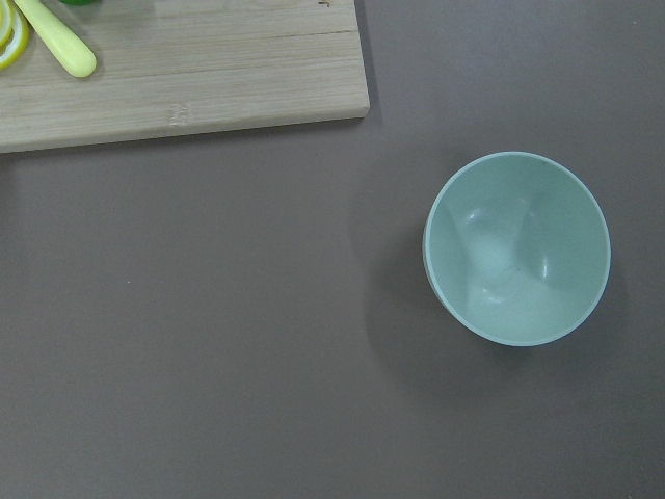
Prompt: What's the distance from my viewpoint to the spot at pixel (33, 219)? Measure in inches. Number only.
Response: 13.8

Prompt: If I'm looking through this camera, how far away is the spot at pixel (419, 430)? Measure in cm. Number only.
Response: 36.7

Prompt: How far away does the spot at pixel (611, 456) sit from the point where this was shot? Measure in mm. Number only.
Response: 382

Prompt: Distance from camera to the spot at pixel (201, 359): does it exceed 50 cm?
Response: No.

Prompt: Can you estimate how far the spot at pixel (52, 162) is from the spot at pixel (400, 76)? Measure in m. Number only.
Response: 0.276

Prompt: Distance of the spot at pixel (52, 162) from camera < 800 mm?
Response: Yes.

